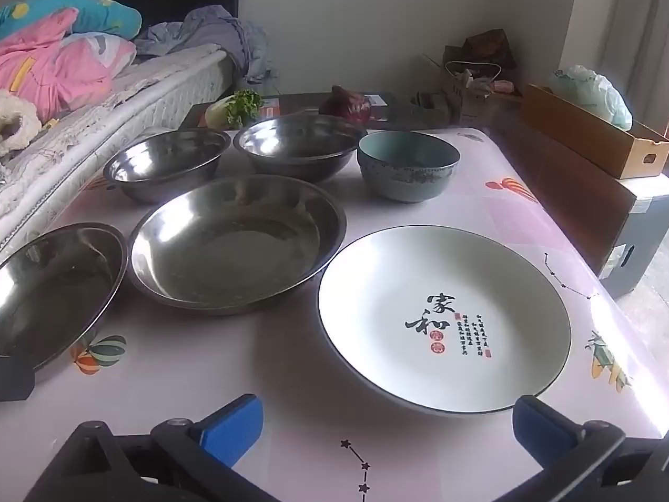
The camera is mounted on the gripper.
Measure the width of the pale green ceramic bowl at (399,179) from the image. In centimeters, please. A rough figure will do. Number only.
10
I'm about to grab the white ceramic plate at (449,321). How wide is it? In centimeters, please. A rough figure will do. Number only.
18
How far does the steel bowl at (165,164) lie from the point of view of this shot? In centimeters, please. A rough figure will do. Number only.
44
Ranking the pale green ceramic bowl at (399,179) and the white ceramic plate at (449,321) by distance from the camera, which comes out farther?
pale green ceramic bowl
